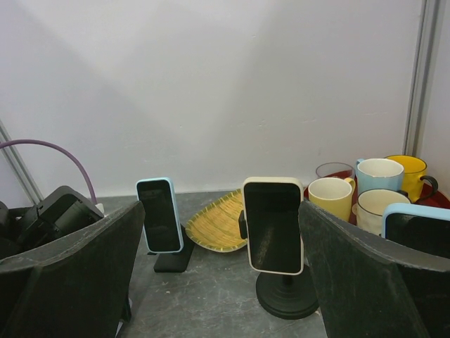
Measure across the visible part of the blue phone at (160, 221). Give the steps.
Real size ≈ 15.3 cm
Opposite edges: (153, 178), (166, 253)
Apparent size = sqrt((166 - 153)^2 + (253 - 178)^2) = 76 px
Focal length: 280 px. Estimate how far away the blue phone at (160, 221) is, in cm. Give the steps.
Depth = focal length * real size / apparent size = 280 * 15.3 / 76 = 56.4 cm
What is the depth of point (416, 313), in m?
0.061
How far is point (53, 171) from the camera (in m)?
0.936
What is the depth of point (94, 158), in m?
0.879
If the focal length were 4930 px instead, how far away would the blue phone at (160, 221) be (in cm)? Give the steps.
Depth = focal length * real size / apparent size = 4930 * 15.3 / 76 = 992.5 cm
